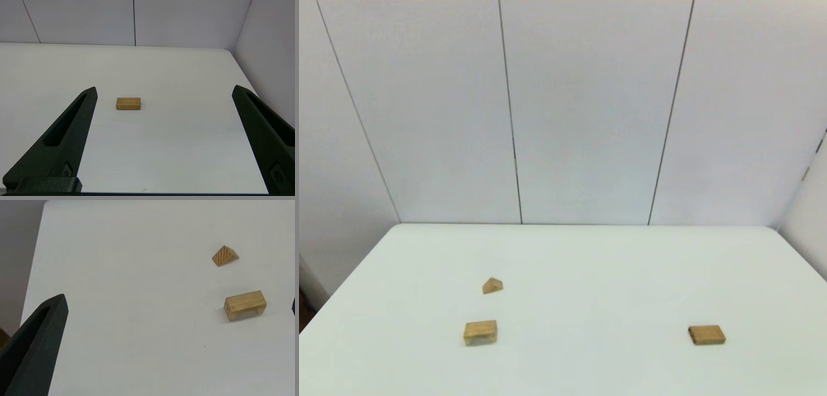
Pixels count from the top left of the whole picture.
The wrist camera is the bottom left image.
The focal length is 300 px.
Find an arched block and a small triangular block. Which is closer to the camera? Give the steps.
Arched block: pixel (245, 305), depth ≈ 48.0 cm
Small triangular block: pixel (224, 256), depth ≈ 56.2 cm
Comparison: 48.0 < 56.2
Answer: arched block
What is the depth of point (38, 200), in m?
0.712
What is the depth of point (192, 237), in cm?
60.5
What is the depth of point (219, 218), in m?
0.627
